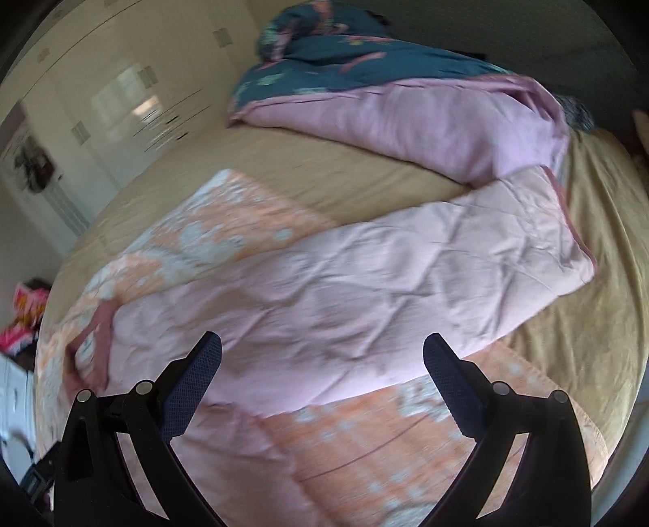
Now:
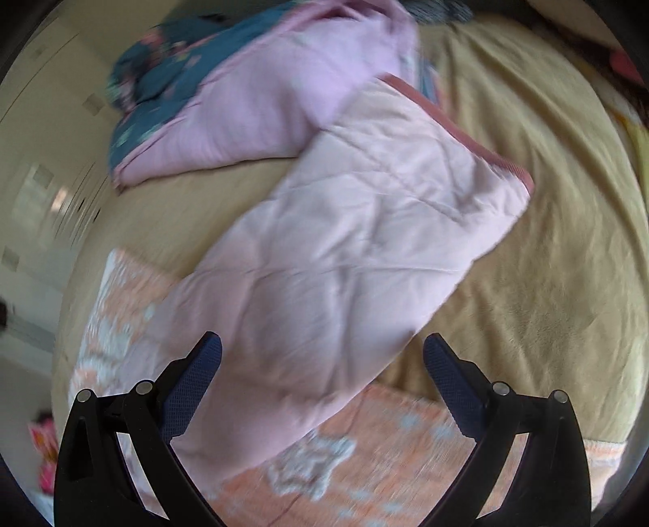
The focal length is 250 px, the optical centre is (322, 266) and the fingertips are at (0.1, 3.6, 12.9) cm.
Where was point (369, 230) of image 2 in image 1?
[521, 252]
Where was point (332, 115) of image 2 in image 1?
[507, 173]
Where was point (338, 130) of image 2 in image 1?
[511, 186]
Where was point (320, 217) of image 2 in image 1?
[496, 230]
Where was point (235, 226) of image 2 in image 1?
[424, 207]
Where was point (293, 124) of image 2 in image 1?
[477, 164]
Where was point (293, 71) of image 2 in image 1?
[496, 132]
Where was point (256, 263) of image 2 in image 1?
[443, 239]
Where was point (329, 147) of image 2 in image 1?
[504, 193]
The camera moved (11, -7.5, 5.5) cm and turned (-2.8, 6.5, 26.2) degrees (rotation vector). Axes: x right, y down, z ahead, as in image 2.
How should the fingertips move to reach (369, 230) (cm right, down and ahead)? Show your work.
In image 1: (521, 252)
Lens distortion: too large to triangulate
Depth by eye ≈ 12.8 cm
Right of the camera = (x − centre x) × depth / focal length = (369 − 322) × 12.8 / 250 = 2.4 cm
Down from the camera = (y − centre y) × depth / focal length = (230 − 266) × 12.8 / 250 = -1.8 cm
Offset = (right, down, depth) − fingertips = (2.4, -1.8, 12.8) − (0.1, 3.6, 12.9) = (2.3, -5.4, -0.1) cm
Is that point where the fingertips would close? no
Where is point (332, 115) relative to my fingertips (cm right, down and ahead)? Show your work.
In image 1: (507, 173)
Lens distortion: too large to triangulate
Depth by eye ≈ 17.1 cm
Right of the camera ≈ 0.7 cm
Down from the camera ≈ -11.9 cm
Offset = (right, down, depth) − fingertips = (0.7, -11.9, 17.1) − (0.1, 3.6, 12.9) = (0.6, -15.5, 4.2) cm
Is that point where the fingertips would close? no
